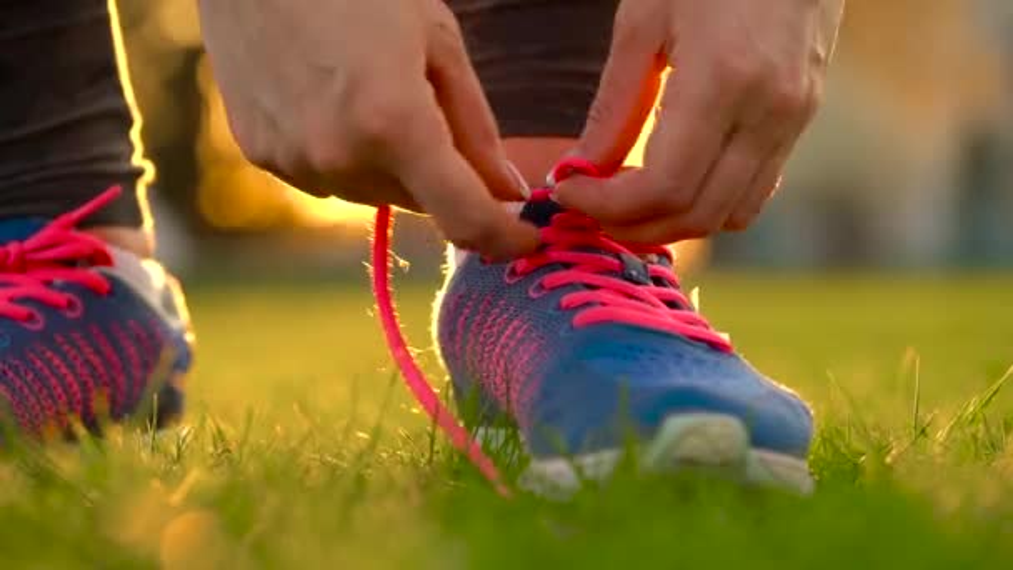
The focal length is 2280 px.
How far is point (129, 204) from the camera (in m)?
1.056
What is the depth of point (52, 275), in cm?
99.2
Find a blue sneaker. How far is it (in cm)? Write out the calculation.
Location: (610, 364)
Opposite edges: (450, 280), (810, 477)
Size in the image = √((810 − 450)² + (477 − 280)²) = 410 px
Actual size ≈ 15.0 cm
Depth = focal length × actual size ÷ size in the image = 2280 × 15.0 ÷ 410 = 83.4 cm
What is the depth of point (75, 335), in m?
0.979
